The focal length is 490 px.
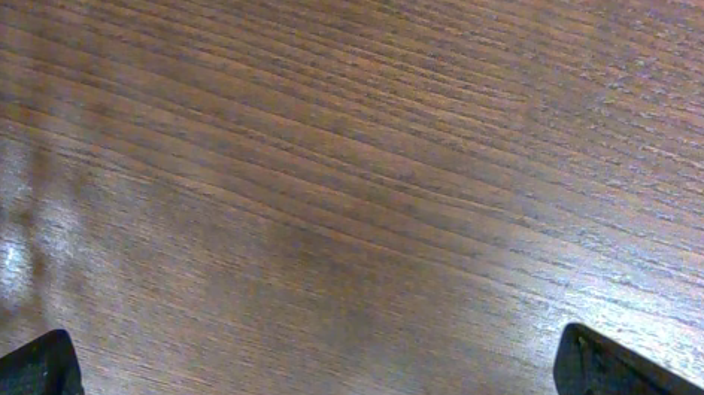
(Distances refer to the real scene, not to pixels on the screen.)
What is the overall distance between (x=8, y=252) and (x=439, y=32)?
0.17m

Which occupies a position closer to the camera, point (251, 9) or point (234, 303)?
point (251, 9)

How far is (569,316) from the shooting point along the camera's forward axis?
0.573 ft

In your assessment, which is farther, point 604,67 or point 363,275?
point 363,275

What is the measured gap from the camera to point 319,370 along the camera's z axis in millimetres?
184

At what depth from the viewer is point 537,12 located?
0.467 feet

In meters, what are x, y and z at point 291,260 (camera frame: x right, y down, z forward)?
(-0.021, 0.022, 0.169)

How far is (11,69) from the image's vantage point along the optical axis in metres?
0.15

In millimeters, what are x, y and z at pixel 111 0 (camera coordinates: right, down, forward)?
(-74, -61, 142)

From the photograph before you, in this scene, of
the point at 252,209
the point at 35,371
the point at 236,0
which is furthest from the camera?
the point at 252,209

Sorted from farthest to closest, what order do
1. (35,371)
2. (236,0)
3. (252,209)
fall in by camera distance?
(252,209) → (236,0) → (35,371)

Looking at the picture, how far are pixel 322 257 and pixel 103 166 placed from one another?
81 mm

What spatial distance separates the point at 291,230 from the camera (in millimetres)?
166

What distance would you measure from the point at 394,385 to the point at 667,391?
12.3 centimetres

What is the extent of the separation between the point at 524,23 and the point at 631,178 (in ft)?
0.20

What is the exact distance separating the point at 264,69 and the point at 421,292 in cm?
9.3

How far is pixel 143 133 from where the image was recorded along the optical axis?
155 mm

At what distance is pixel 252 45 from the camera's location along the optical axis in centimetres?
14.6

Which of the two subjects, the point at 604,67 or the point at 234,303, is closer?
the point at 604,67

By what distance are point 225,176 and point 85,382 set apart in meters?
0.11

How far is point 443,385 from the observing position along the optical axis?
185mm

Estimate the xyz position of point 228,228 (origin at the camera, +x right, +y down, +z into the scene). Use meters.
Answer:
(-0.043, 0.011, 0.166)

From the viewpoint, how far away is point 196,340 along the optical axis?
18.1 centimetres
